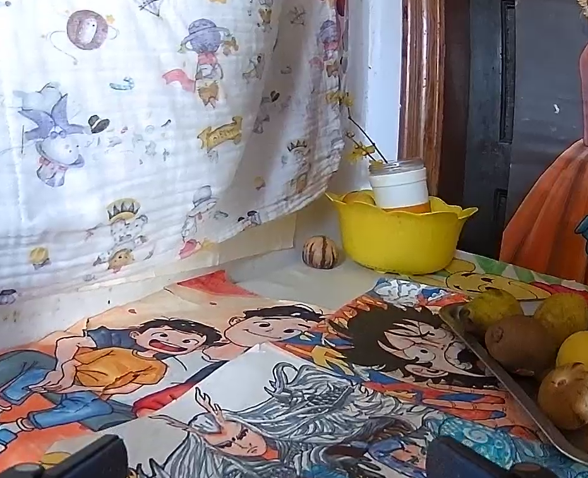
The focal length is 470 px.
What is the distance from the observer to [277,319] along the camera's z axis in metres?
0.467

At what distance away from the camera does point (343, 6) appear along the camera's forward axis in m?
0.720

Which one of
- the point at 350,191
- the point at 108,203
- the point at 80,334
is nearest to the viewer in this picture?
the point at 108,203

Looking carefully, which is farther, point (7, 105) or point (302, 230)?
point (302, 230)

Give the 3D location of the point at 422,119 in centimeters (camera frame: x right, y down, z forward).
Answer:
(22.0, -21.3, 77.5)

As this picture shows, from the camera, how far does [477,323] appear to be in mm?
414

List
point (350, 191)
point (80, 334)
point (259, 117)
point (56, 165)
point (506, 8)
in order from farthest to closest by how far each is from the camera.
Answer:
point (506, 8) > point (350, 191) > point (259, 117) > point (80, 334) > point (56, 165)

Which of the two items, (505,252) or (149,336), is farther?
(505,252)

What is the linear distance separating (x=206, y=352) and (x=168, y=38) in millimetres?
275

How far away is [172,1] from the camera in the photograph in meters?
0.370

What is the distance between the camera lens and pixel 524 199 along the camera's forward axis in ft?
2.988

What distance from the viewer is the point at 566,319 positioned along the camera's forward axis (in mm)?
395

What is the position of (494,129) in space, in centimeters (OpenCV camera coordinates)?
(42.4, -24.8, 92.4)

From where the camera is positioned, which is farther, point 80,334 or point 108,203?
point 80,334

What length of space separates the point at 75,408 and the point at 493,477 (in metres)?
0.262

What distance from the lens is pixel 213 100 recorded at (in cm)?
42.8

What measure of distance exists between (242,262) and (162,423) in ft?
1.096

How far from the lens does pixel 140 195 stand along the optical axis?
0.372m

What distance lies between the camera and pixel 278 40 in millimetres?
575

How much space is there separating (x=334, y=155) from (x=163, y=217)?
0.347 m

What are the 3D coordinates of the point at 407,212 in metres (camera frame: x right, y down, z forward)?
(0.156, -0.039, 0.637)

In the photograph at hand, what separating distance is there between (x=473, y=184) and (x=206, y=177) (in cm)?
70.4

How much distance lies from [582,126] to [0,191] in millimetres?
986
